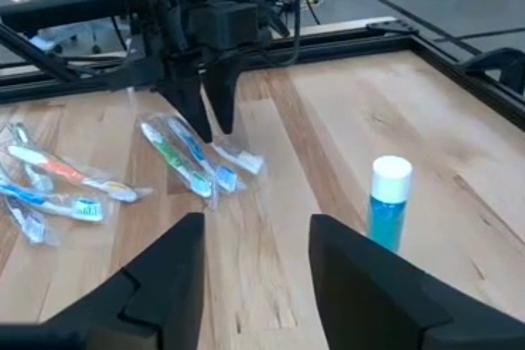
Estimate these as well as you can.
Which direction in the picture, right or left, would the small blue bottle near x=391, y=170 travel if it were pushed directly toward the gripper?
Left.

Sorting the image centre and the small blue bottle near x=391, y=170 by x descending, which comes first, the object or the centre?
The object.

